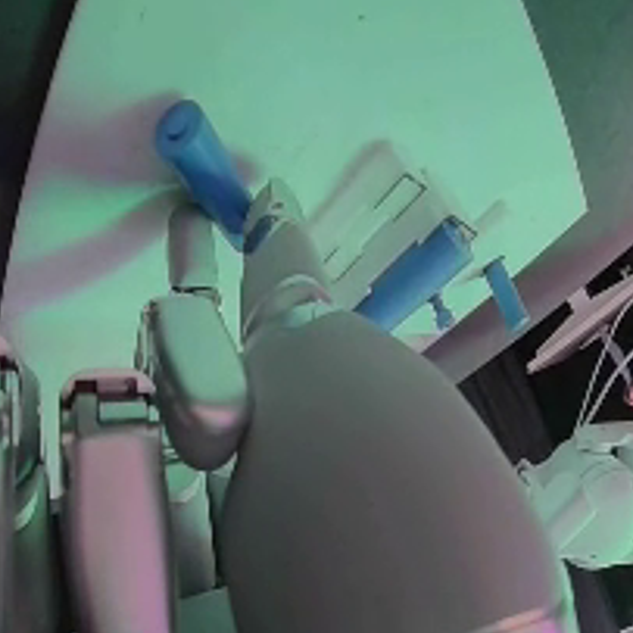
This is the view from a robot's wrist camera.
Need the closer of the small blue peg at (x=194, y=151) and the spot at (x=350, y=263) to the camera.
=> the small blue peg at (x=194, y=151)
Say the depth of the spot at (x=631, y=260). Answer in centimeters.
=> approx. 137.4 cm
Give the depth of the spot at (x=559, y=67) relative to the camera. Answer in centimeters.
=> approx. 16.2 cm
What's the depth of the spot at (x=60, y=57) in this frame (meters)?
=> approx. 0.076 m
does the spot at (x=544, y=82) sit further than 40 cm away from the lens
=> no
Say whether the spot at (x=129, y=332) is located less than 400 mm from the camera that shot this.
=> yes
